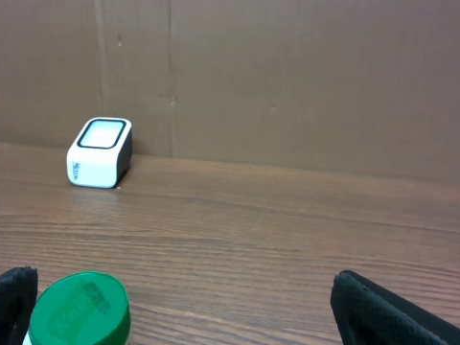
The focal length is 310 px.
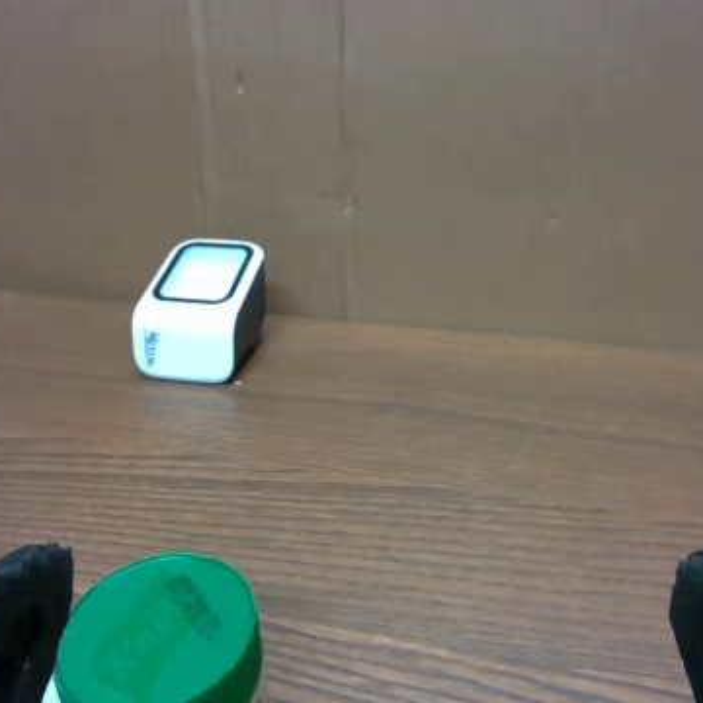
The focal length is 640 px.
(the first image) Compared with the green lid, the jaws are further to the right in the image.
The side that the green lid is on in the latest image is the left.
